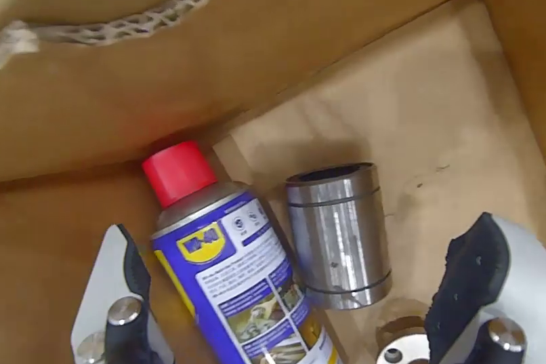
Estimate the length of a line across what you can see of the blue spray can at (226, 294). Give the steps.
Real size ≈ 5.7 cm
Edges: (192, 313), (288, 261)
Apparent size = √((288 - 192)² + (313 - 261)²) = 109 px
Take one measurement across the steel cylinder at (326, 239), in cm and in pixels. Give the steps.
Real size ≈ 4.9 cm
Edges: (292, 245), (385, 231)
Apparent size = √((385 - 292)² + (245 - 231)²) = 94 px
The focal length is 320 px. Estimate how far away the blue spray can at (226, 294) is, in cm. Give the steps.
Distance = focal length × real size / apparent size = 320 × 5.7 / 109 = 16.7 cm
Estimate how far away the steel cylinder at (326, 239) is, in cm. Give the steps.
Distance = focal length × real size / apparent size = 320 × 4.9 / 94 = 16.7 cm
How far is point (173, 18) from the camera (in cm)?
7.5
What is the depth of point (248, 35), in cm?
9.8
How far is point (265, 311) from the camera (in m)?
0.166
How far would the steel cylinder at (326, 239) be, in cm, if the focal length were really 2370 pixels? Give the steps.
Distance = focal length × real size / apparent size = 2370 × 4.9 / 94 = 123.5 cm
